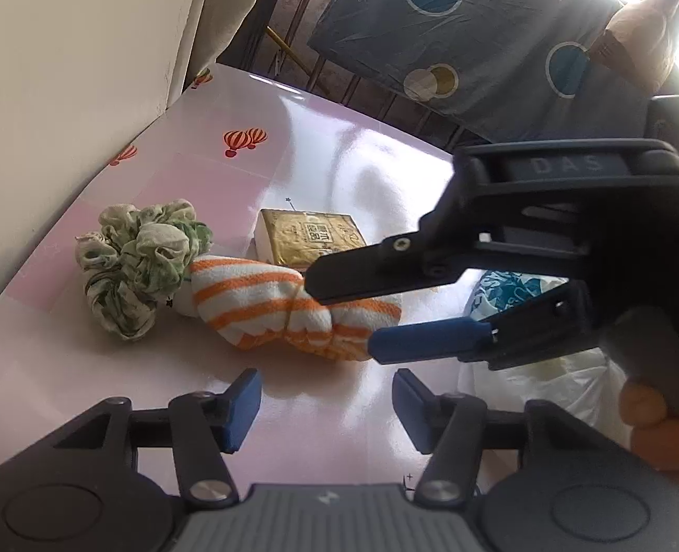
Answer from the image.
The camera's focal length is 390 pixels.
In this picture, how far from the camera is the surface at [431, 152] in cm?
50.9 centimeters

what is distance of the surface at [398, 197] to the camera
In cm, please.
40.3 centimeters

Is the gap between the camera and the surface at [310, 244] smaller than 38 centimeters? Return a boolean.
true

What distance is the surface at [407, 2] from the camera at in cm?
107.1 centimeters

